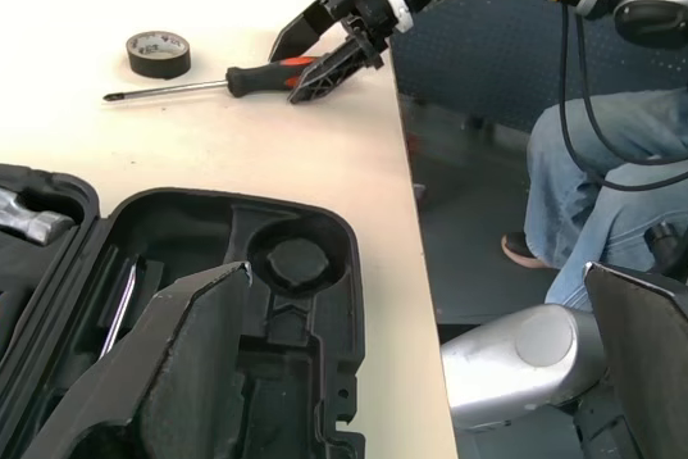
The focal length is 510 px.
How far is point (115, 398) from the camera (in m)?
0.06
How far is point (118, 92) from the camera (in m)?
0.38
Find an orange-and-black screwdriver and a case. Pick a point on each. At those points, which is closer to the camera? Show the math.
Orange-and-black screwdriver: pixel (277, 76), depth ≈ 42.0 cm
Case: pixel (186, 441), depth ≈ 7.0 cm
Compare the depths: 7.0 < 42.0
Closer to the camera: case
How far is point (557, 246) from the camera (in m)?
1.02
